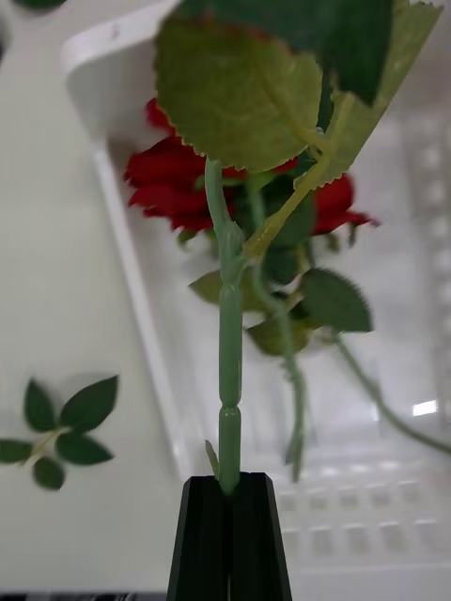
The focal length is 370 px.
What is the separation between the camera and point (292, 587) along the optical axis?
24.6cm

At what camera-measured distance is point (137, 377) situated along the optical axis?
35.1cm

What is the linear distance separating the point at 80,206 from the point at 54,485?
290mm

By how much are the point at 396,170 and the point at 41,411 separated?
1.255 feet

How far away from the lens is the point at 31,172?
0.331 meters

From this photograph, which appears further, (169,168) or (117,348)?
(117,348)

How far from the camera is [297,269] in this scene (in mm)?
231

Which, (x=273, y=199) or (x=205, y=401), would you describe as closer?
(x=273, y=199)

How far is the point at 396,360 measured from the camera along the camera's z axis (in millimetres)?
298

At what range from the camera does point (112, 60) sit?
7.53 inches

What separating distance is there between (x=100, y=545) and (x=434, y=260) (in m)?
0.433

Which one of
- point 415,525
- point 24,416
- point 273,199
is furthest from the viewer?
point 24,416

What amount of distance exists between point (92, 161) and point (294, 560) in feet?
1.161

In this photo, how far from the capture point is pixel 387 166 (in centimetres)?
27.5

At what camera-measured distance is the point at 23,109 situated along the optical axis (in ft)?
1.054

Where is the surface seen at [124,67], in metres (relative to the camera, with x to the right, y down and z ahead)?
(-0.052, -0.127, 0.197)

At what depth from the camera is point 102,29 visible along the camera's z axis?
0.185 meters

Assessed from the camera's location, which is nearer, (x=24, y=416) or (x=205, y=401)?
(x=205, y=401)

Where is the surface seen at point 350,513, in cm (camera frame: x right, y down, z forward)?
(10.3, 16.7, 28.9)

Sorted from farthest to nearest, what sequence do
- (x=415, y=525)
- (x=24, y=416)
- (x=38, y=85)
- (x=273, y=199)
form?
(x=24, y=416) > (x=38, y=85) > (x=415, y=525) > (x=273, y=199)

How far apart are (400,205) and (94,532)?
0.439 m

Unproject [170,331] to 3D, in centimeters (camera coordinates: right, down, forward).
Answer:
(-4.4, 2.6, 32.4)

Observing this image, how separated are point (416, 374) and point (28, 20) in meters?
0.435
